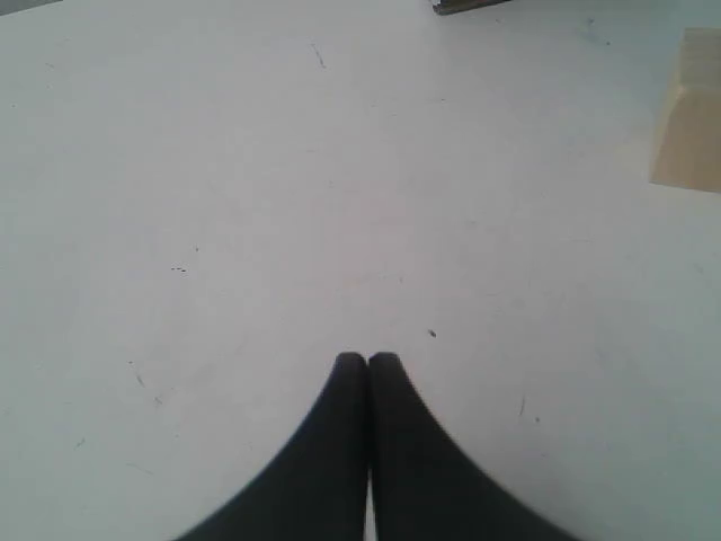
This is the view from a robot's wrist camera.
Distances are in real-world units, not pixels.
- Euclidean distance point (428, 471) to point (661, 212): 30.1 centimeters
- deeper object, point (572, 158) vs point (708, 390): point (572, 158)
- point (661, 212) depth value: 32.0 centimeters
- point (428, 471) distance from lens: 7.3 centimeters
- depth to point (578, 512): 21.3 centimeters
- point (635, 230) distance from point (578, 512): 16.4 centimeters
